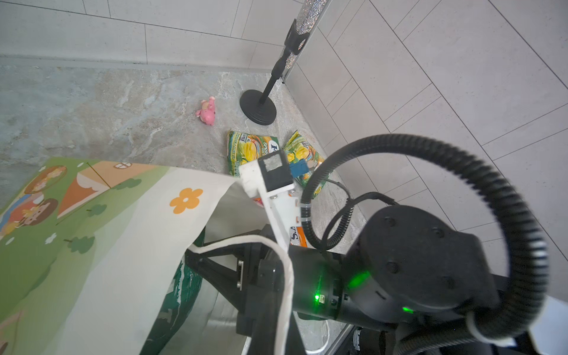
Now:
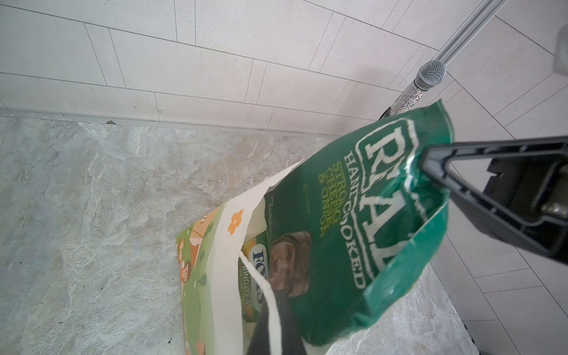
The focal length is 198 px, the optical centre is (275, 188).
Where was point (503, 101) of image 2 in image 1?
[401, 10]
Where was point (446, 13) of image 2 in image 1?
out of view
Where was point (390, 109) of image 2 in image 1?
[295, 22]
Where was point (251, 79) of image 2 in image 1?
out of view
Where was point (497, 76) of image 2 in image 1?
out of view
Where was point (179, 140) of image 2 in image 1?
out of view
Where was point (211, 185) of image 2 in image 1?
[55, 154]
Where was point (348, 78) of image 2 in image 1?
out of view
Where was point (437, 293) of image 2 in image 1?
[355, 215]
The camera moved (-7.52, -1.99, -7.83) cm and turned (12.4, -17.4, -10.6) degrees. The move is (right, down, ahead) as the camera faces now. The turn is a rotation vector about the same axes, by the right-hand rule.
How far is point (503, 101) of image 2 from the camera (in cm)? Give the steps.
Match in image 1: (401, 10)
Lens distortion: small, but non-square pixels can throw off triangulation
Estimated depth ~ 50.5 cm
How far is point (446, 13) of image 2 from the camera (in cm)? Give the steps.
Match in image 1: out of view, so can't triangulate
Estimated depth ~ 52.2 cm
